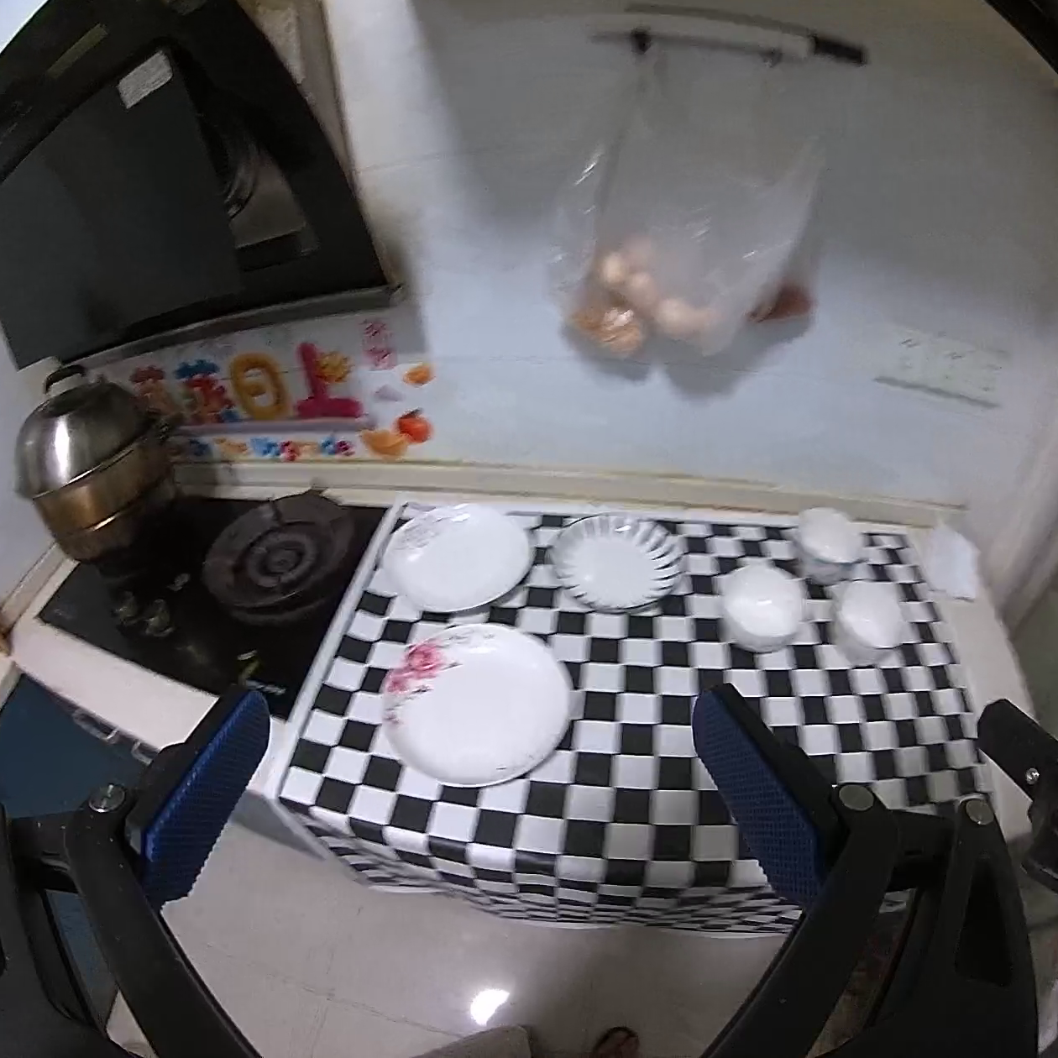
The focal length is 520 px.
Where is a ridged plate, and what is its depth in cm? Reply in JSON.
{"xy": [617, 561], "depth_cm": 71.2}
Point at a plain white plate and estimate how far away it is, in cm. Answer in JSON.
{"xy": [458, 557], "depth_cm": 75.4}
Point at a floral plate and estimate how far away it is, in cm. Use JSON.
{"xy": [477, 714], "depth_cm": 55.3}
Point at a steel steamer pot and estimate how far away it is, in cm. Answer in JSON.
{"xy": [95, 471], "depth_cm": 63.1}
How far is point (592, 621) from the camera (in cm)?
63.6
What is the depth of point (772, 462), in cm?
70.8
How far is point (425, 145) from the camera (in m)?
0.513
